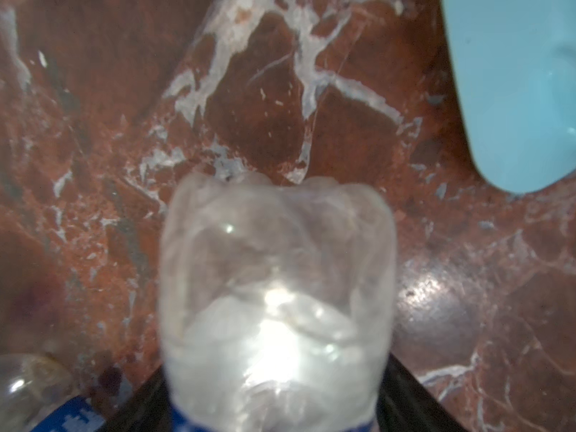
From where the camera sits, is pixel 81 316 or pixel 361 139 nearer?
pixel 361 139

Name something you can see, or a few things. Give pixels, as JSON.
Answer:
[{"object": "clear bottle", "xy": [277, 299]}]

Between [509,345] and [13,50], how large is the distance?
0.232 meters

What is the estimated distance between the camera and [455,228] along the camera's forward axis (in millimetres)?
91

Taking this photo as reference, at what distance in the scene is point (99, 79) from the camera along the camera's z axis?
3.85 inches

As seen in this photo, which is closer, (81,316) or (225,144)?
(225,144)

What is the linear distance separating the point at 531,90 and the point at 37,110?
18.5 centimetres

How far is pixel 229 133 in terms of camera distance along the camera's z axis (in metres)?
0.095

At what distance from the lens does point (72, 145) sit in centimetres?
10.4

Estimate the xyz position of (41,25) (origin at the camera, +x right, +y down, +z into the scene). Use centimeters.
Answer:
(-10.2, -7.4, 9.7)

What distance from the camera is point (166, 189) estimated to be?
0.102 metres

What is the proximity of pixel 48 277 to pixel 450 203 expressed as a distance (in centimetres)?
18.5

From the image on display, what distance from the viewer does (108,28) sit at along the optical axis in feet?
0.308

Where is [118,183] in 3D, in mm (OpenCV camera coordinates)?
(-75, -13, 104)

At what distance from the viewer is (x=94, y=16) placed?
0.094 metres

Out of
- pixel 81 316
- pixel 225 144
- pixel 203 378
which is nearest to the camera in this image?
pixel 203 378

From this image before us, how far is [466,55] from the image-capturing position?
0.069 metres

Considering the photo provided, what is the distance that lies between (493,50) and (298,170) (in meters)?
0.064
